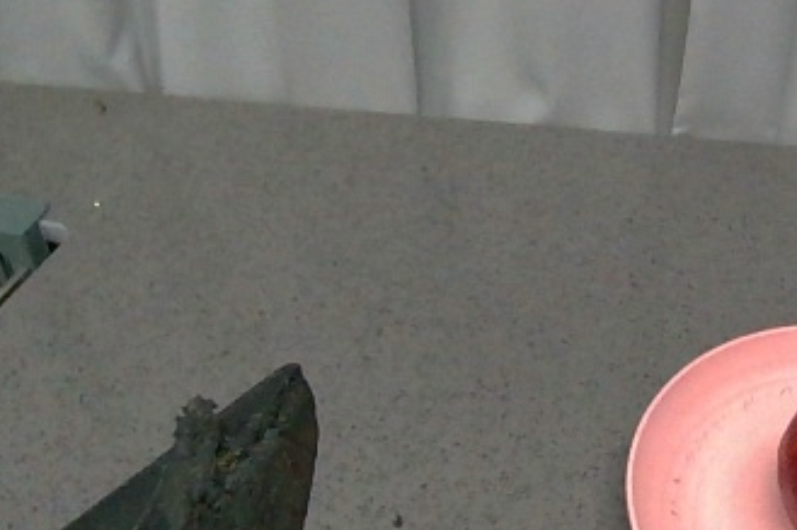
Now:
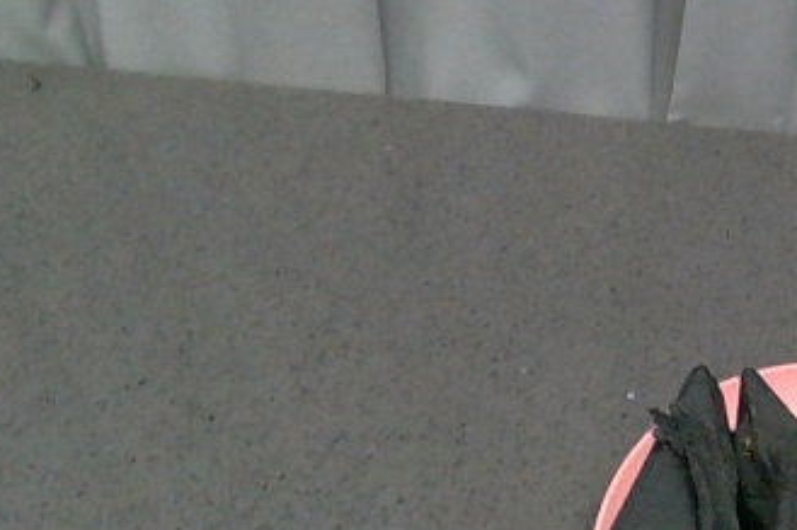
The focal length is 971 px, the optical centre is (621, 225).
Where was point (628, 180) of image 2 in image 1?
[639, 184]
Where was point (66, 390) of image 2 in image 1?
[159, 360]
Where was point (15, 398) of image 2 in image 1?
[115, 366]
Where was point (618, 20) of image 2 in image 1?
[628, 43]
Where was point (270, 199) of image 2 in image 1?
[321, 203]
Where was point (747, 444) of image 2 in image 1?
on the gripper
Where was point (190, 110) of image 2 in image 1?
[242, 128]
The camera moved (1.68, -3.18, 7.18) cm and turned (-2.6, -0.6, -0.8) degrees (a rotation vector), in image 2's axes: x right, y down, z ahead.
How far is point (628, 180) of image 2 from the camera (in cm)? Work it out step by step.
Match in image 1: (639, 184)
Lens distortion: small
With the camera's turn undone = (639, 184) rotated by (2.6, 0.6, 0.8) degrees = (650, 140)
Parallax in y = 140 − 180 = -40 px
Pixels from centre = 140 − 225 = -85 px
Depth = (focal length × move down − pixels from centre × move ahead) / parallax = (971 × (-3.18) − (-85) × 7.18) / (-40) = (-3087.78 − (-610.3)) / (-40) = -2477.48 / (-40) = 61.9 cm
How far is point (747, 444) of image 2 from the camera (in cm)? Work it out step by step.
Match in image 1: it moves with the camera, so can't triangulate
Estimated depth ≈ 8.6 cm
